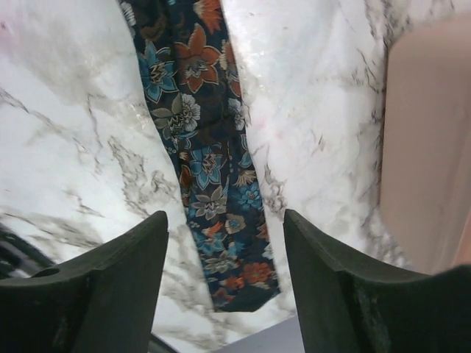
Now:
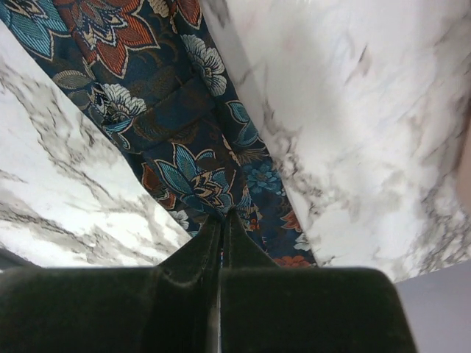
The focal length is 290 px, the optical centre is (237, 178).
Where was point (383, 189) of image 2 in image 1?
[336, 218]
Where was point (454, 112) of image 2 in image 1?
[373, 170]
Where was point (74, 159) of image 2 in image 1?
[141, 200]
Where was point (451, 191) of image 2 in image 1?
[379, 219]
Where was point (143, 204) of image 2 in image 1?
[179, 231]
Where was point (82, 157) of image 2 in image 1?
[147, 198]
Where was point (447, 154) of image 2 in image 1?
[372, 194]
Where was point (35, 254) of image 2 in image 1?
hidden
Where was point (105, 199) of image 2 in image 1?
hidden
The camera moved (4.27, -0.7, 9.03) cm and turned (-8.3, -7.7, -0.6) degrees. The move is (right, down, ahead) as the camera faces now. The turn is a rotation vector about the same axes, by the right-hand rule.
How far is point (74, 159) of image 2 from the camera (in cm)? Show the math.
In image 1: (141, 200)
Lens distortion: small
Without the rotation = (141, 200) rotated by (8.3, 7.7, 0.6) degrees = (183, 157)
Parallax in x = 183 - 74 = 109 px
Pixels from centre = 183 - 237 = -54 px
Depth = (focal length * move right - pixels from centre * move ahead) / parallax = (290 * 4.27 - (-54) * 9.03) / 109 = (1238.3 - (-487.62)) / 109 = 1725.92 / 109 = 15.8 cm
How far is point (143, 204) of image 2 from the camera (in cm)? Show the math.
In image 1: (179, 231)
Lens distortion: small
Without the rotation = (179, 231) rotated by (8.3, 7.7, 0.6) degrees = (219, 187)
Parallax in x = 219 - 143 = 76 px
Pixels from centre = 219 - 237 = -18 px
Depth = (focal length * move right - pixels from centre * move ahead) / parallax = (290 * 4.27 - (-18) * 9.03) / 76 = (1238.3 - (-162.54)) / 76 = 1400.84 / 76 = 18.4 cm
